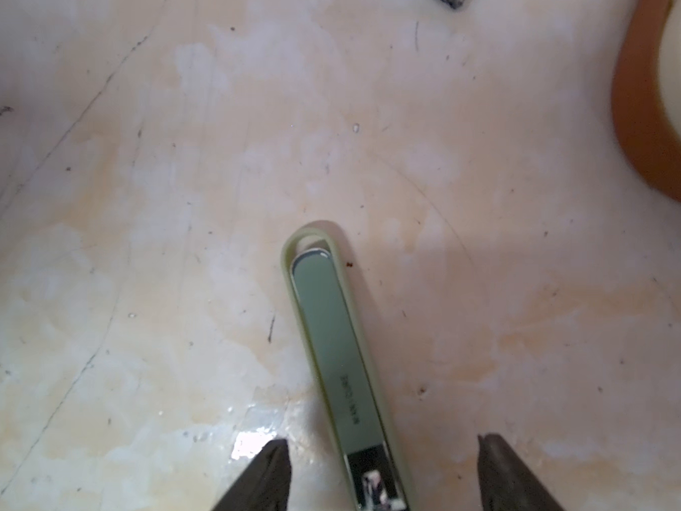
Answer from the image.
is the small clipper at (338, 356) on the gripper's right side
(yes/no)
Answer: no
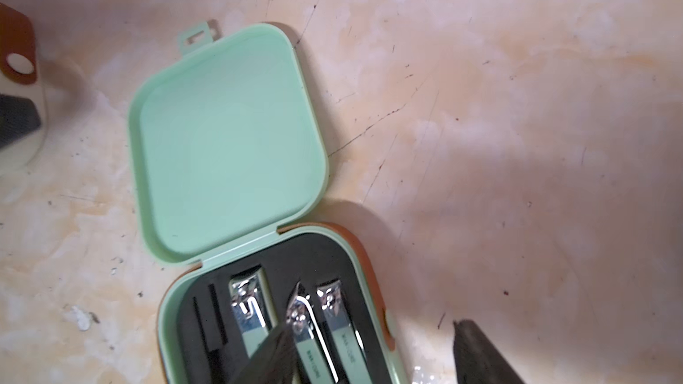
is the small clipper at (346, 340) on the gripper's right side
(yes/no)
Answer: no
